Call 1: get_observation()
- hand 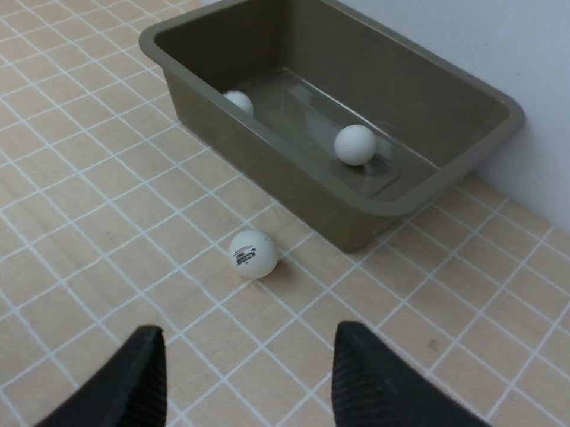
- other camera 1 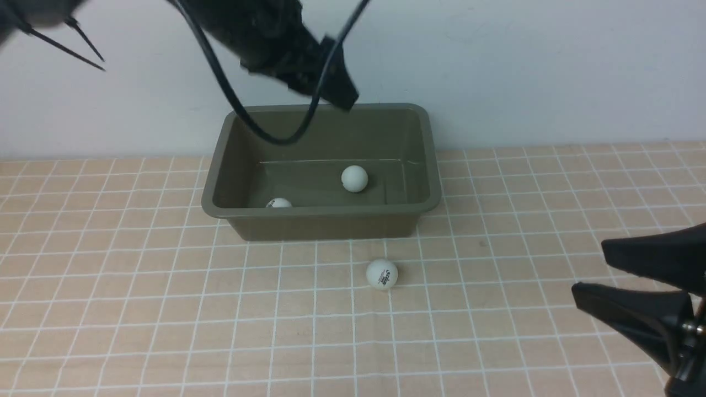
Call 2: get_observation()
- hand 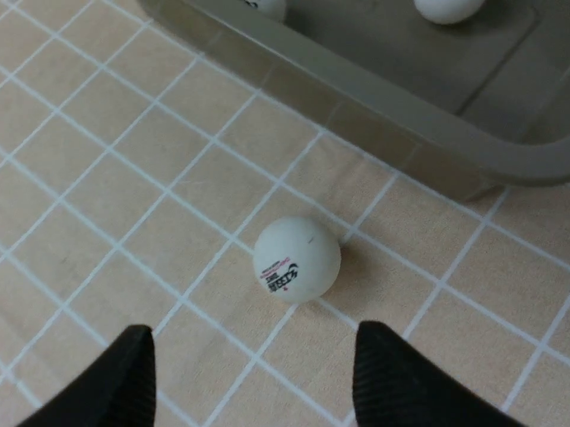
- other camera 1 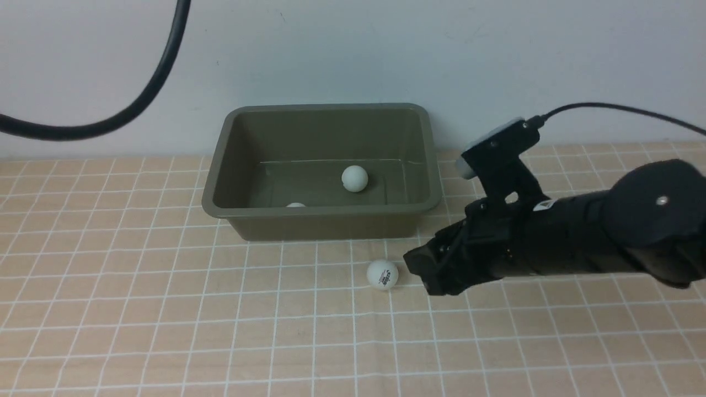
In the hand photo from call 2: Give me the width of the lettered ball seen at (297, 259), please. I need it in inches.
I'd estimate 1.6 inches.
